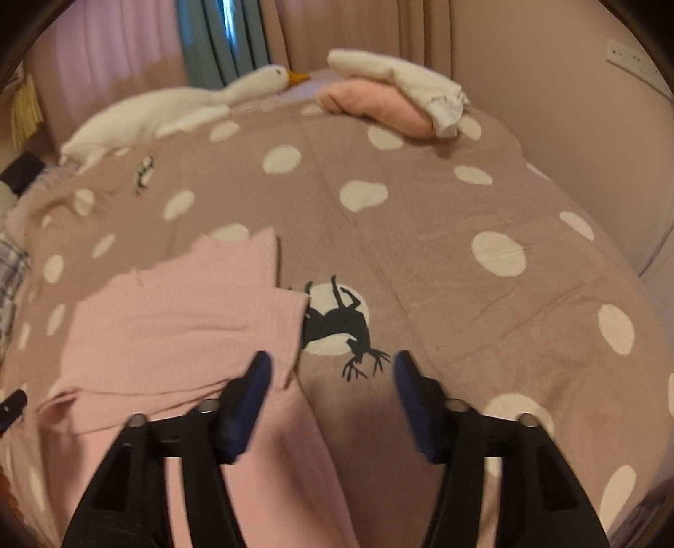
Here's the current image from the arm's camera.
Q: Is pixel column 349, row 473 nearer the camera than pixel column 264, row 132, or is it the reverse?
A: Pixel column 349, row 473
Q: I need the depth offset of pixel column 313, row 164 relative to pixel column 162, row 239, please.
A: Roughly 2.2 inches
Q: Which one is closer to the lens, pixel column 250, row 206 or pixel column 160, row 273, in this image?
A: Pixel column 160, row 273
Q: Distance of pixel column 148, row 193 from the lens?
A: Roughly 16.0 inches
